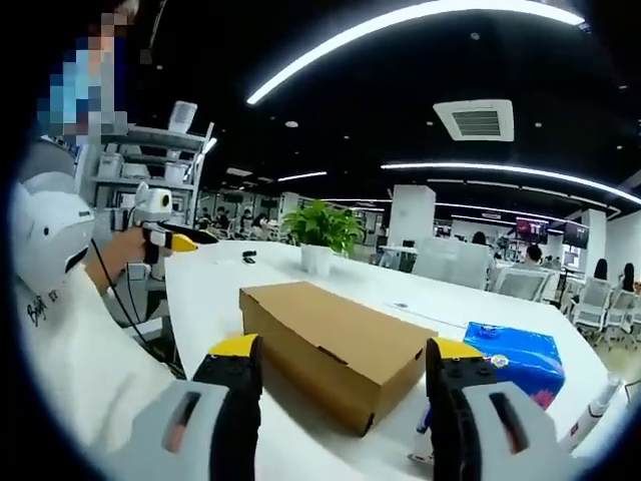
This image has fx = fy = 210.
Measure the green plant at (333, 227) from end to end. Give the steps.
True span ≈ 37.9 cm
Endpoints: (285, 215), (363, 235)
Span in pixels = √((363 - 285)² + (235 - 215)²) = 81 px
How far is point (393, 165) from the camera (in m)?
4.10
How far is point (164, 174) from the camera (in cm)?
166.9
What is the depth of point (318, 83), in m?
2.03
